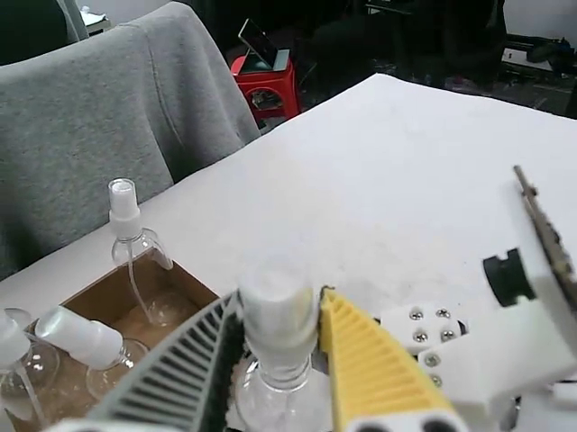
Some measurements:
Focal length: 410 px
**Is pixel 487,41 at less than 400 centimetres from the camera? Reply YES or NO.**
YES.

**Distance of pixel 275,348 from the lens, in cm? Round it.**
12 centimetres.

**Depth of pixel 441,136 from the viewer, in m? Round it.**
0.61 metres.

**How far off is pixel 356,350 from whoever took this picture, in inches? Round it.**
4 inches.

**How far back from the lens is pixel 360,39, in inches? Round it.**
68 inches.

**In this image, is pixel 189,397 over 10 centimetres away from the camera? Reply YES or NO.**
NO.

